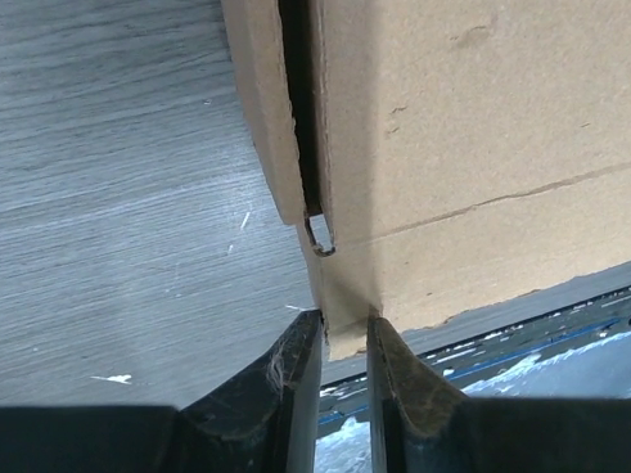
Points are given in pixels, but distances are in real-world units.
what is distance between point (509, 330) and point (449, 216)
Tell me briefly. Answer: 319 millimetres or so.
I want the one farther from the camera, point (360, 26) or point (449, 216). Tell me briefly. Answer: The farther one is point (449, 216).
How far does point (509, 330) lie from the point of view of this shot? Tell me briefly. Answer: Close to 402 millimetres.
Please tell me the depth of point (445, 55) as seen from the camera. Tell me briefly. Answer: That's 90 millimetres.
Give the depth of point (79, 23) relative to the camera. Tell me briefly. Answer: Somewhere near 129 millimetres.
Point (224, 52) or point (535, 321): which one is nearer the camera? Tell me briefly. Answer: That's point (224, 52).
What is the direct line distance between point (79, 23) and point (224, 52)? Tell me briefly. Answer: Roughly 36 millimetres.
